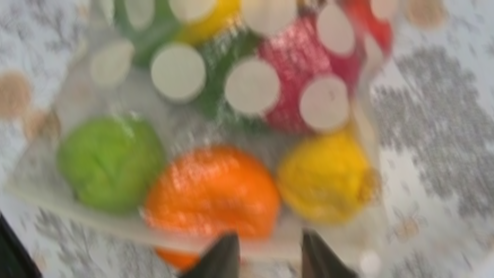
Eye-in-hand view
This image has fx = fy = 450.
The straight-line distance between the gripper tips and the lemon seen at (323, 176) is 5 inches.
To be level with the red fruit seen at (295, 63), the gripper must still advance 5 inches.
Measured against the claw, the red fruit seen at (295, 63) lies right.
